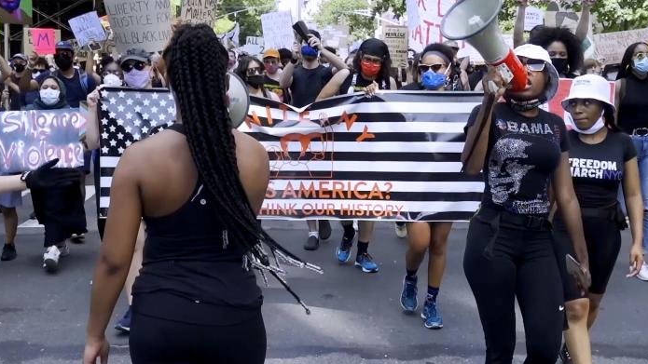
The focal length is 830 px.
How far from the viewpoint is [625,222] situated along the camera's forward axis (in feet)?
15.3

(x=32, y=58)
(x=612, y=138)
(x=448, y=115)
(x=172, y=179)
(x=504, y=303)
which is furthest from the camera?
(x=32, y=58)

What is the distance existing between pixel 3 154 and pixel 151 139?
5095 millimetres

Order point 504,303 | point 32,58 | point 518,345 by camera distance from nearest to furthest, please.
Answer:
point 504,303
point 518,345
point 32,58

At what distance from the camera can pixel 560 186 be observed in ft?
13.0

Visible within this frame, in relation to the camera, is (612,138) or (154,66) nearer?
(612,138)

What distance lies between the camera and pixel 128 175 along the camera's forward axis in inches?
97.9

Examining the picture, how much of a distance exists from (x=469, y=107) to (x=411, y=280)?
150 cm

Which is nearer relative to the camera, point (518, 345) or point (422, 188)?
point (518, 345)

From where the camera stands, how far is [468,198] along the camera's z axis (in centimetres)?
672

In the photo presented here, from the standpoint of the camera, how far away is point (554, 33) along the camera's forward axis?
5046mm

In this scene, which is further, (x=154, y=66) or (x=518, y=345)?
(x=154, y=66)

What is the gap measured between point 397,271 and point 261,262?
15.9 feet

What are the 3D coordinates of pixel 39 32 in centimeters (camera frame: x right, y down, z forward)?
(-601, -317, 1757)

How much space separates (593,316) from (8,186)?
11.0ft

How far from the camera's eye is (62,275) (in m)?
7.31

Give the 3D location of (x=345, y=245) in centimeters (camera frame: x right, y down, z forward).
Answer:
(20, 60, 794)

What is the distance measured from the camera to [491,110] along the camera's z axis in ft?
12.3

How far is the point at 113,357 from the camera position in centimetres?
519

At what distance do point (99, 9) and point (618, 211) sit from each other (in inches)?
1322

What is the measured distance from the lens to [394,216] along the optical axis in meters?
6.70

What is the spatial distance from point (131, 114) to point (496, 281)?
344 centimetres

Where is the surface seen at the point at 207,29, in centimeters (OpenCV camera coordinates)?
(-37, -49, 267)
